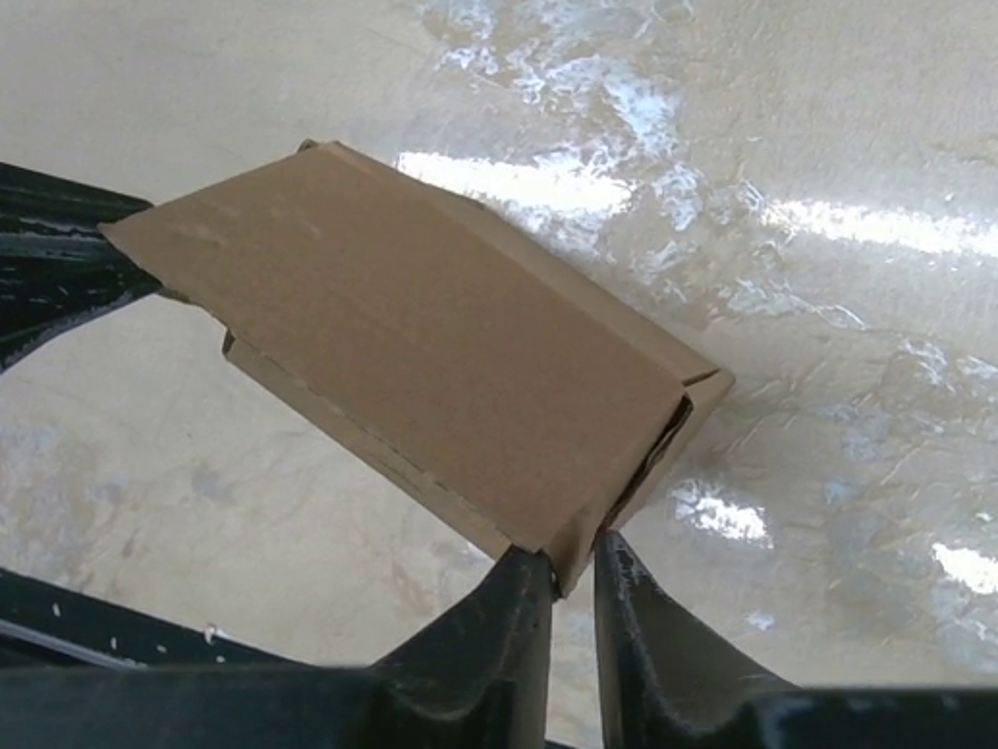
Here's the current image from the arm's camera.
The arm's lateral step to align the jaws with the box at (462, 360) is 22 millimetres left.
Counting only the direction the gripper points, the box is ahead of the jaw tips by 31 millimetres.
